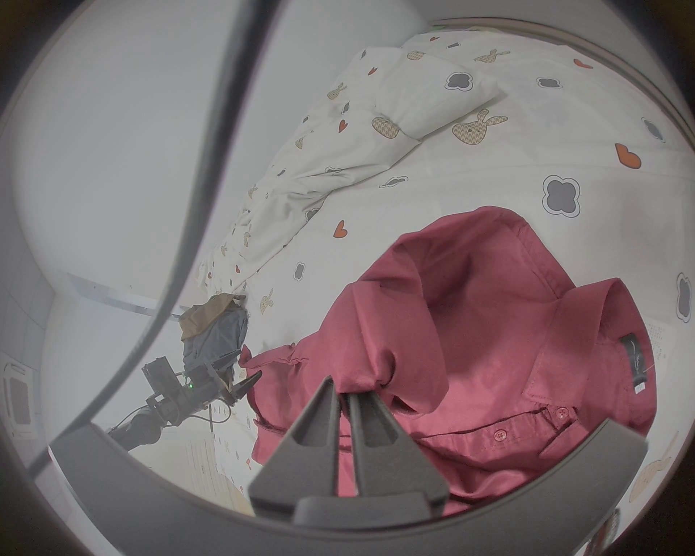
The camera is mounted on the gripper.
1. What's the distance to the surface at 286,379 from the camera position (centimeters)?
~35.1 cm
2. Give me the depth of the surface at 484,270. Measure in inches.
~6.0 in
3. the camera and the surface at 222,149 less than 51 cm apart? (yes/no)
No
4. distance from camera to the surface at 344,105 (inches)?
~18.1 in
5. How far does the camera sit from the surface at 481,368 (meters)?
~0.143 m
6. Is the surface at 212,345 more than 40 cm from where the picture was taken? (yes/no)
Yes
